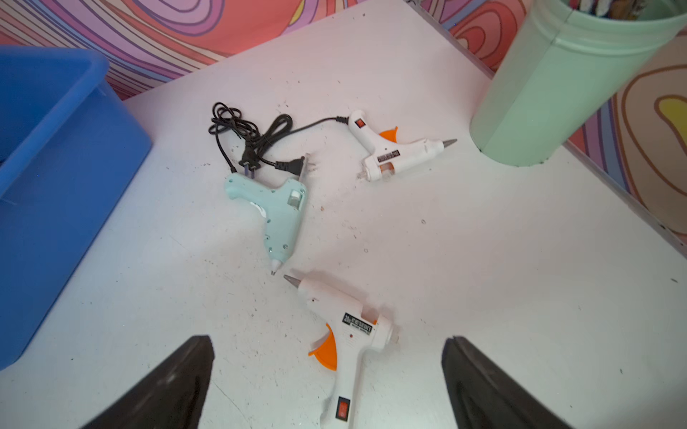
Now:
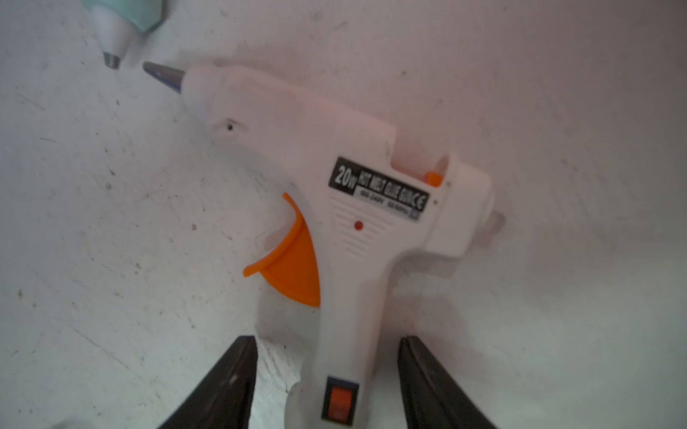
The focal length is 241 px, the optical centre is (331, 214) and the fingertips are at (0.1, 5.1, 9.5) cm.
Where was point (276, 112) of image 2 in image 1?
[326, 296]
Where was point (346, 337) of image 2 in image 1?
[346, 379]
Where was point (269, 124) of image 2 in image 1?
[324, 299]
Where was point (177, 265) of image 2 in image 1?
[275, 352]
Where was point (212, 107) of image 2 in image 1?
[308, 293]
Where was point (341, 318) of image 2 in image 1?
[344, 371]
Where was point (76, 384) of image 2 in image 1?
[207, 420]
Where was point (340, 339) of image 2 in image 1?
[343, 380]
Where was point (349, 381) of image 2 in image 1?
[347, 398]
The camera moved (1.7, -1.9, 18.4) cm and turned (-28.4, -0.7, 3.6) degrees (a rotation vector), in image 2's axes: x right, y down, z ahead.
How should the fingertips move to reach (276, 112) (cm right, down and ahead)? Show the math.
In image 1: (326, 296)
Lens distortion: small, but non-square pixels can throw off triangulation
Estimated depth ≈ 7.7 cm
Right of the camera ≈ -1.8 cm
Down from the camera ≈ -3.0 cm
Offset = (right, down, depth) - fingertips = (-1.8, -3.0, 7.7) - (0.1, 5.1, 9.5) = (-1.9, -8.1, -1.8) cm
Would closing now pinch that exact spot? no
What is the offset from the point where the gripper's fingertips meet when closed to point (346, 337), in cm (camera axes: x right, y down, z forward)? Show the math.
In image 1: (346, 379)
Lens distortion: small, but non-square pixels can throw off triangulation
Estimated depth ≈ 8.0 cm
Right of the camera ≈ 0.5 cm
Down from the camera ≈ 3.8 cm
Offset = (right, down, depth) - fingertips = (0.5, 3.8, 8.0) - (0.1, 5.1, 9.5) = (0.4, -1.3, -1.5) cm
Would closing now pinch that exact spot? maybe
